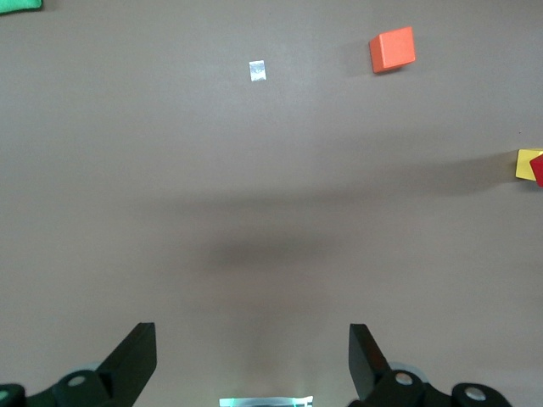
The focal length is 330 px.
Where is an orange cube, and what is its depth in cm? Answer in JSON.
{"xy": [393, 47], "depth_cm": 48.1}
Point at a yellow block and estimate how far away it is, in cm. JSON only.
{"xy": [527, 154], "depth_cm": 55.9}
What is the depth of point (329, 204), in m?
0.586
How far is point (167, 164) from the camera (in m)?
0.560
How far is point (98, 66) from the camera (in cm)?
52.0
